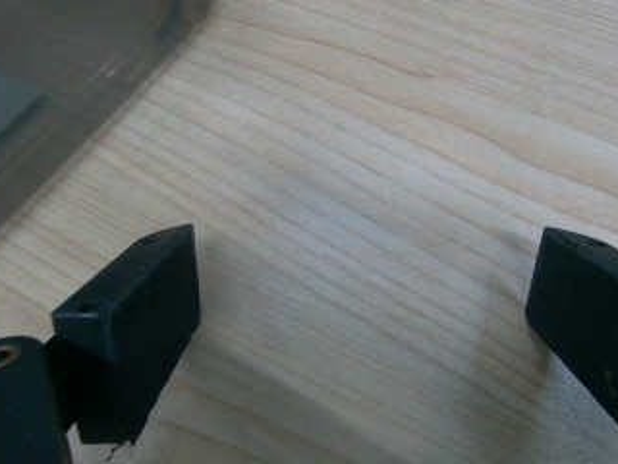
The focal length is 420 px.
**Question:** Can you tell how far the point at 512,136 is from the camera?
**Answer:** Roughly 12.5 cm

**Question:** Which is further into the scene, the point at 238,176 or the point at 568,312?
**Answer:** The point at 238,176

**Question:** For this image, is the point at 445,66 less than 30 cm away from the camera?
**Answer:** Yes

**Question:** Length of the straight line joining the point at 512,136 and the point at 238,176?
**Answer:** Roughly 8.3 cm

